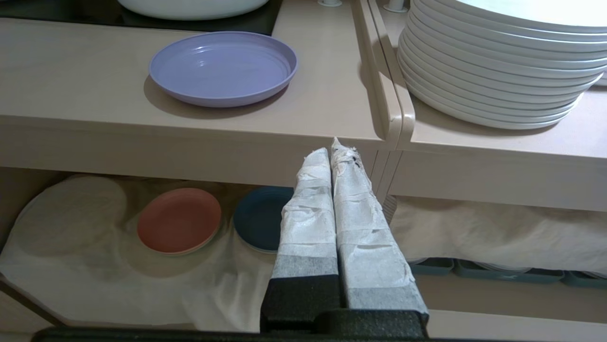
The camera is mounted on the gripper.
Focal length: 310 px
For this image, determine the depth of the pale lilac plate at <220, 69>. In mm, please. 433 millimetres
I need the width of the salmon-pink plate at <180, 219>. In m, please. 0.19 metres
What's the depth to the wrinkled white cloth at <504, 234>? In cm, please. 62 centimetres
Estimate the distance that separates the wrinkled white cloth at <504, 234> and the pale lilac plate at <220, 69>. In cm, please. 62 centimetres
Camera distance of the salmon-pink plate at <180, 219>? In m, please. 0.75 metres
